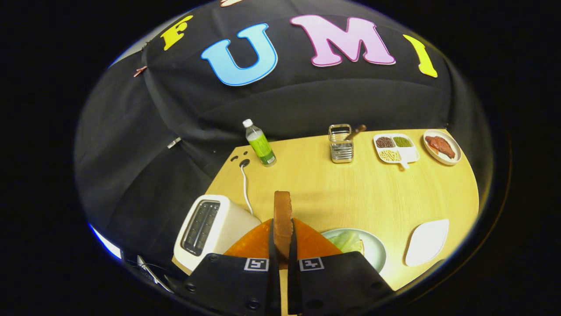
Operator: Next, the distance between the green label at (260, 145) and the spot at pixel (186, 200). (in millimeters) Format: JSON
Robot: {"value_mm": 654}
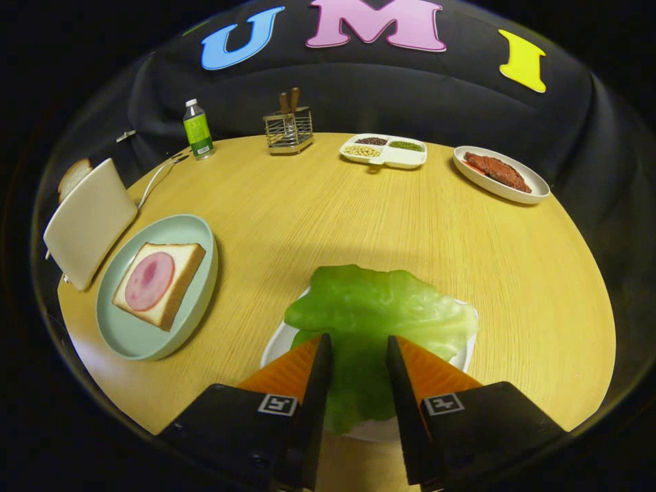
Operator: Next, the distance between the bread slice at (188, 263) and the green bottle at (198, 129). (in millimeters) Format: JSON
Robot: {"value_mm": 490}
